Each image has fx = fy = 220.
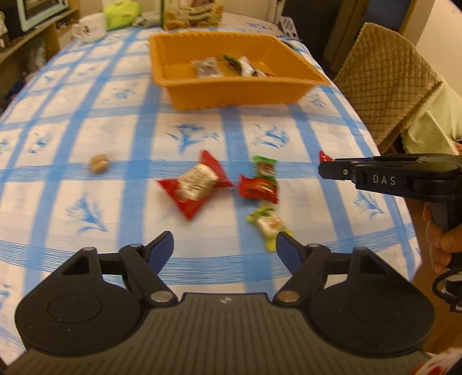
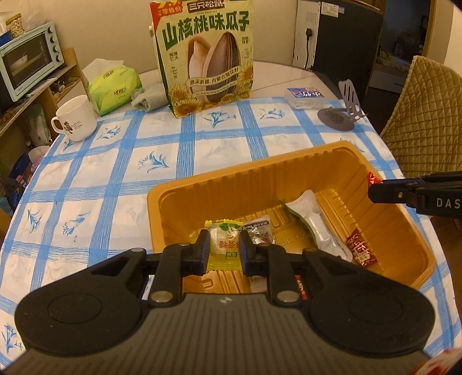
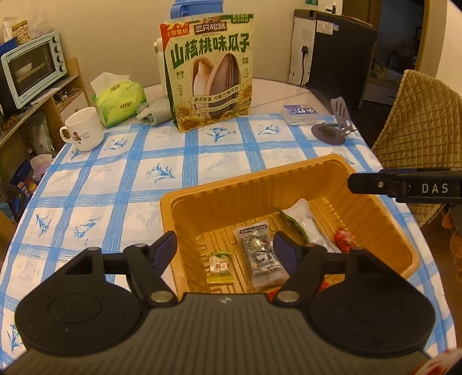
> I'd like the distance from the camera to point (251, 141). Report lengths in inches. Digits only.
17.3
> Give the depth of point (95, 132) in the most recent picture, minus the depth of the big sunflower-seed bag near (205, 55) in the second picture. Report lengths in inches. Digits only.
2.8
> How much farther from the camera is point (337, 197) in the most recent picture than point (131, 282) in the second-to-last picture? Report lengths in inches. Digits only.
9.2
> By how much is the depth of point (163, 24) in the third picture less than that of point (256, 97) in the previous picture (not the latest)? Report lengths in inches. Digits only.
7.5
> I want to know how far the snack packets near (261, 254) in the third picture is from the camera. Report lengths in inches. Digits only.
9.6
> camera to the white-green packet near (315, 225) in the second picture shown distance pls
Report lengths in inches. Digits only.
9.0
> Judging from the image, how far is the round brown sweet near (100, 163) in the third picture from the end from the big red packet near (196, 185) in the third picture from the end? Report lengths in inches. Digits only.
4.8
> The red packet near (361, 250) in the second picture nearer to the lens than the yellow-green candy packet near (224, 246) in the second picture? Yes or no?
No.
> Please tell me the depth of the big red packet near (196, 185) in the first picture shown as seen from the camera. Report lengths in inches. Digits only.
8.1
